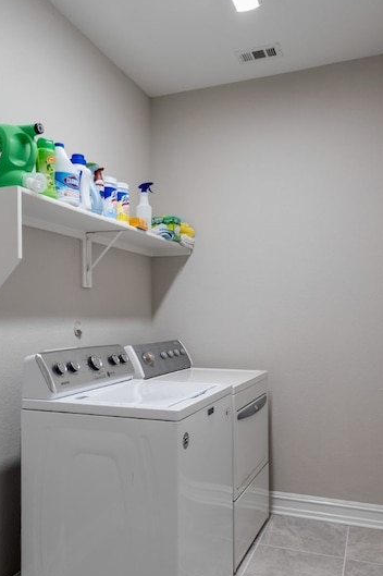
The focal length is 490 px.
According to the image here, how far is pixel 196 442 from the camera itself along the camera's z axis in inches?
65.2

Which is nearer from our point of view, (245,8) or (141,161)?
(245,8)

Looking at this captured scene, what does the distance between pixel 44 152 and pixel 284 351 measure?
173 cm

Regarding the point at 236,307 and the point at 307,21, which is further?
the point at 236,307

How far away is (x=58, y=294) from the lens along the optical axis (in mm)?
2242

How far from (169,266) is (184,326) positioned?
40cm

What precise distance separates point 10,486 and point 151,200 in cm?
195

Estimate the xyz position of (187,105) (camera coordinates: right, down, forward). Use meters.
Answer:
(-0.03, -1.15, 3.18)

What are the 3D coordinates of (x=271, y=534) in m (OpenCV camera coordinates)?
(0.42, 1.31, 2.52)

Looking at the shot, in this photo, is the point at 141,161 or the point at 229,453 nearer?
the point at 229,453

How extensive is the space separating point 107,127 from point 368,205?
1491 millimetres

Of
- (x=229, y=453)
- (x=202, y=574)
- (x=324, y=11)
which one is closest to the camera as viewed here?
(x=202, y=574)

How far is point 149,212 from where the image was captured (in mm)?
2691

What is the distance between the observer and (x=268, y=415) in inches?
111

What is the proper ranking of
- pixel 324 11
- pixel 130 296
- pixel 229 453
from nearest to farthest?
pixel 229 453 → pixel 324 11 → pixel 130 296

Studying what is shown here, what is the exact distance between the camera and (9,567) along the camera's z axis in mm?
1850

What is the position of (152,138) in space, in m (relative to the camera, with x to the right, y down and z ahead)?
(-0.25, -0.96, 3.26)

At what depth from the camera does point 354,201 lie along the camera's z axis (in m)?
2.78

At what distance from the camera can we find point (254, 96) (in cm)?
302

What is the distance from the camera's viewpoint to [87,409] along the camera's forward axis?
1.60 metres

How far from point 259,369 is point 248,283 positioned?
1.70 feet

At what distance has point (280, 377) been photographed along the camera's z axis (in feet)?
9.38

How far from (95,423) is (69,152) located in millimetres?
1363
